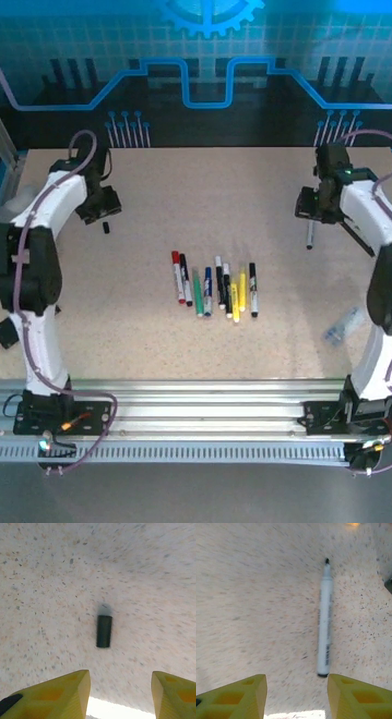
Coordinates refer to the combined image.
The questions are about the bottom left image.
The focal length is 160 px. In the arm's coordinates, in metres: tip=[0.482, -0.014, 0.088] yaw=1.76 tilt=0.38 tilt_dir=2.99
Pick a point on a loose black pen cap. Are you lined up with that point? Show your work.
Loose black pen cap: at (104, 630)
Spot straight below the gripper: (111, 644)
Offset right in the image ≈ -0.008 m
Offset up in the image ≈ 0.017 m
Image right, in the arm's axes = (cos(yaw), sin(yaw)) = (cos(1.76), sin(1.76)) = (-0.188, 0.982)
Image up, in the arm's axes = (-sin(yaw), cos(yaw)) = (-0.982, -0.188)
Move = offset right × image right + offset up × image up = -0.008 × (-0.188, 0.982) + 0.017 × (-0.982, -0.188) = (-0.015, -0.011) m
Target = tip + move = (0.482, -0.014) + (-0.015, -0.011) = (0.467, -0.025) m
Distance to move = √((-0.015)² + (-0.011)²) = 0.019 m
Lined up (within 0.02 m)? 0.019 < 0.02, so yes
